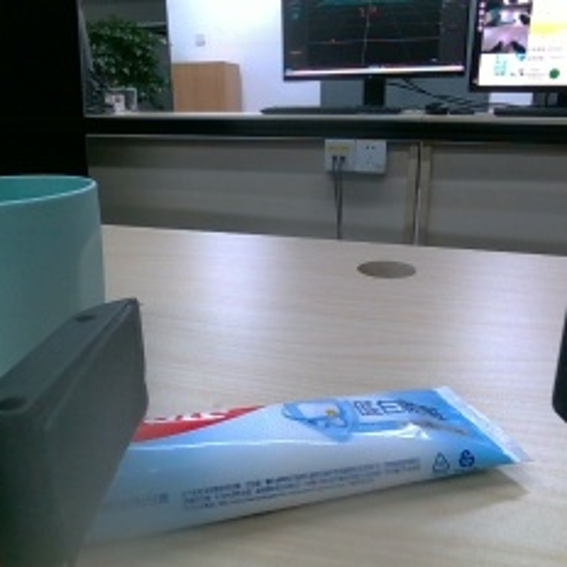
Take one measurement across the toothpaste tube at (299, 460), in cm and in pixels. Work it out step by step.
Real span ≈ 3.6 cm
Endpoints: (289, 404), (308, 502)
Span in the image = sqrt((308 - 289)^2 + (502 - 404)^2) = 100 px
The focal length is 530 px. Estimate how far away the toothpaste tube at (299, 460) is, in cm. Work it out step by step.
Depth = focal length * real span / span in the image = 530 * 3.6 / 100 = 19.1 cm
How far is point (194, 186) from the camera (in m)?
1.60
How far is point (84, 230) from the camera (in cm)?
22.7
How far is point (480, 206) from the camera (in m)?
1.40
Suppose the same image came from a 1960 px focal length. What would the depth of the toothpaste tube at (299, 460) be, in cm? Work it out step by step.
Depth = focal length * real span / span in the image = 1960 * 3.6 / 100 = 70.6 cm
